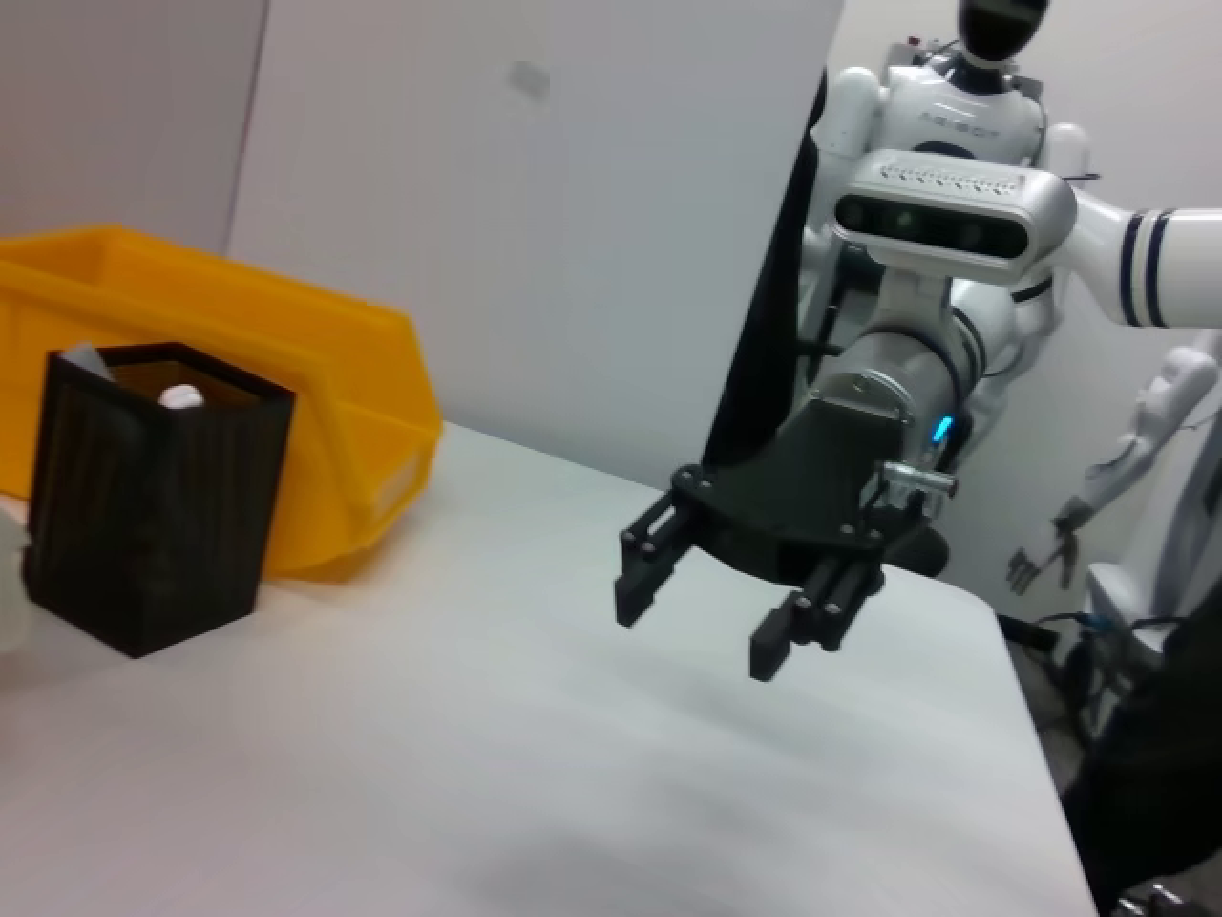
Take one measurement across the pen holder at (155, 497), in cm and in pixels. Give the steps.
Real size ~ 14.4 cm
Edges: (134, 656), (175, 343)
Size in pixels = sqrt((175 - 134)**2 + (656 - 343)**2) = 316 px
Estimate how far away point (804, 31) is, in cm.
82.7
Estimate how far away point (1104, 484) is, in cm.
249.8
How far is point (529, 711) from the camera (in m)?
0.525
